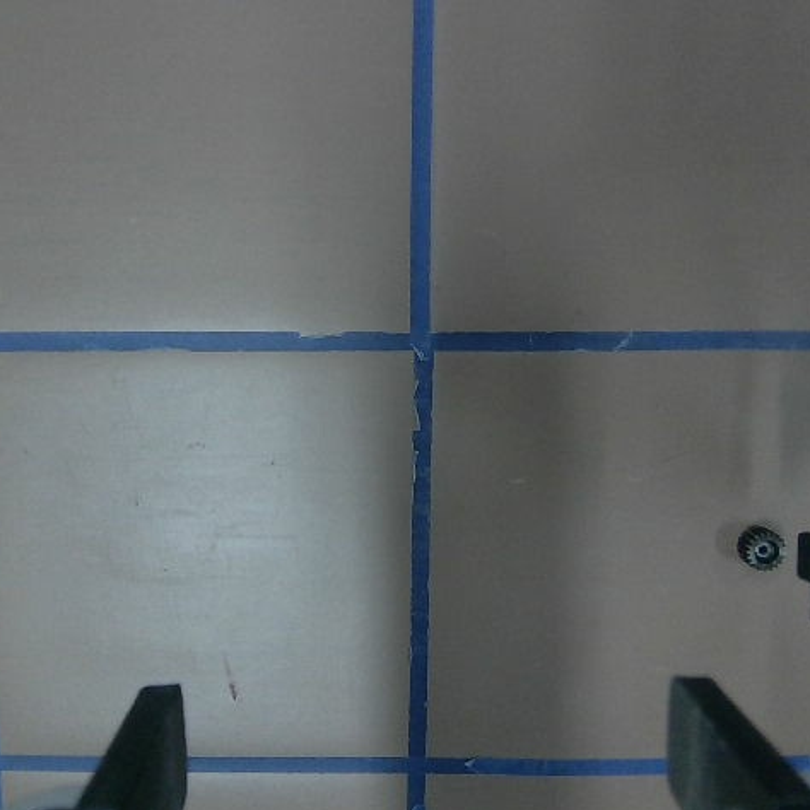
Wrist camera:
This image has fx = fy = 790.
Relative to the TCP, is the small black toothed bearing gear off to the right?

yes

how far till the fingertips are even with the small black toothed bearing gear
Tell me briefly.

The small black toothed bearing gear is 25.6 cm ahead.

